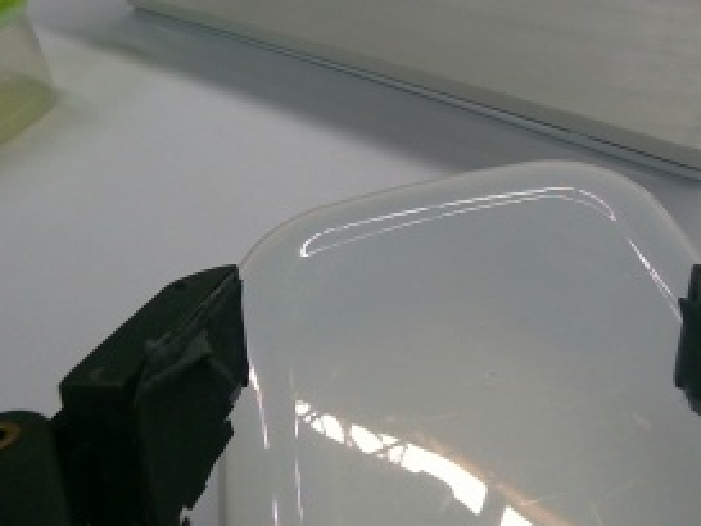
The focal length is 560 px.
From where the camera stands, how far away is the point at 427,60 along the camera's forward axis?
0.942 ft

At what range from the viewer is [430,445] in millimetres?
175

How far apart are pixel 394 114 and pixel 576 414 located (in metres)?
0.178

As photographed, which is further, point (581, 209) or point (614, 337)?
point (581, 209)

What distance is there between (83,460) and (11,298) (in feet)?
0.700

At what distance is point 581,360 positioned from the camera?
0.183m

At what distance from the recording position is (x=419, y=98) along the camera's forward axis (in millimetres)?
293

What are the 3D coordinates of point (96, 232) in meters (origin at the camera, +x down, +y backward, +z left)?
(-0.014, -0.269, 0.115)

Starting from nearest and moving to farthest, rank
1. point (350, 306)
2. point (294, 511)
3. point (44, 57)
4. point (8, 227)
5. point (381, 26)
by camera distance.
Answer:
point (294, 511) → point (350, 306) → point (8, 227) → point (381, 26) → point (44, 57)

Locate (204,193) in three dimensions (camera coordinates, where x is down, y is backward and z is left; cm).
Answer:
(-3.3, -27.3, 6.8)

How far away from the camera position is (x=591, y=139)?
0.792 ft

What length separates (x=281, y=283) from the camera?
0.225 meters

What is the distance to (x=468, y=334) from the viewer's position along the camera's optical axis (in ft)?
0.647

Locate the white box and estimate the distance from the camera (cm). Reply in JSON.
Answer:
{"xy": [473, 381], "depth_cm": 18.6}

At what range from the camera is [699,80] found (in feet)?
0.795

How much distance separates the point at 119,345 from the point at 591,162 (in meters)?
0.224

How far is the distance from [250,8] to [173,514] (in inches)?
13.56

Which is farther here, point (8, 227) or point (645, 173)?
point (8, 227)
